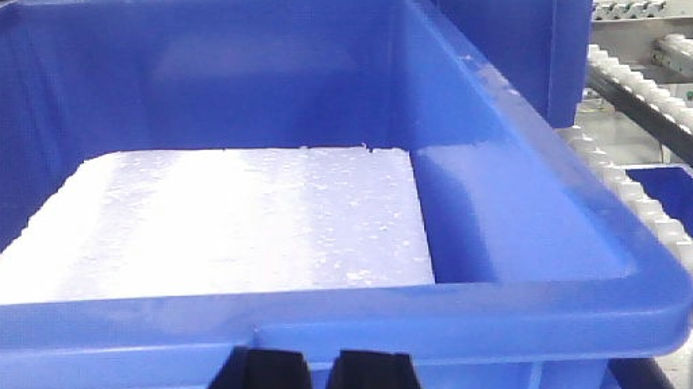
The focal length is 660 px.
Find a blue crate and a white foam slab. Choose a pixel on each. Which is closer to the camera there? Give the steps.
Blue crate: pixel (289, 322), depth: about 15.3 cm
White foam slab: pixel (235, 226), depth: about 39.7 cm
Comparison: 15.3 < 39.7
Closer to the camera: blue crate
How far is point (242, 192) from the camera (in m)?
0.44
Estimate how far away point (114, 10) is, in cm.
55.6
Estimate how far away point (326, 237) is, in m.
0.38
